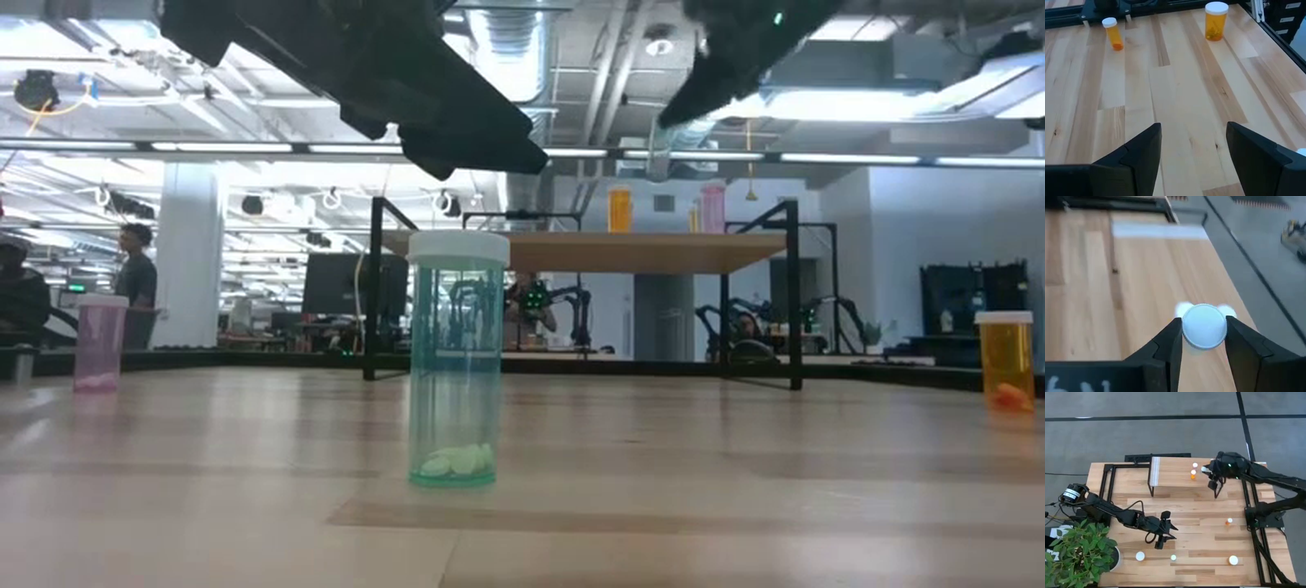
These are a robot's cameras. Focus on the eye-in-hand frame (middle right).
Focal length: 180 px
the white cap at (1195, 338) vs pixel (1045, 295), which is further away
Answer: pixel (1045, 295)
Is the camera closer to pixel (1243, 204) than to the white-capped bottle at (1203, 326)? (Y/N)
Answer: N
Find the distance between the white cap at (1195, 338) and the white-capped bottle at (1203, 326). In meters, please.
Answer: 0.008 m
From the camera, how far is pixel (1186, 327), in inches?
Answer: 4.0 in
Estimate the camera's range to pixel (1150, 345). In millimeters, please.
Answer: 69 mm
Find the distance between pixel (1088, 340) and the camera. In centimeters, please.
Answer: 34.6 cm
